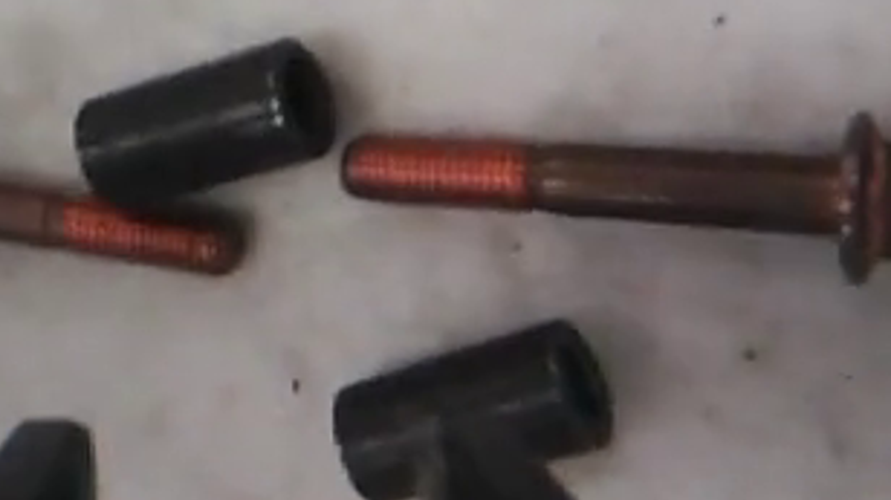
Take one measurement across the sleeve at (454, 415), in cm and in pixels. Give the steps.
Physical span ≈ 3.8 cm
Endpoints: (336, 446), (605, 377)
Apparent span = √((605 - 336)² + (446 - 377)²) = 278 px
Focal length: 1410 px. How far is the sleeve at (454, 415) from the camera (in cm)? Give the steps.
Depth = focal length · physical span / apparent span = 1410 · 3.8 / 278 = 19.3 cm
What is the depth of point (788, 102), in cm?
18.1
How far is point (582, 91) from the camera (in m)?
0.191
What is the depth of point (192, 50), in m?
0.213
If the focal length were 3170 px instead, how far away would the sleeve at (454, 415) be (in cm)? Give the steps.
Depth = focal length · physical span / apparent span = 3170 · 3.8 / 278 = 43.3 cm
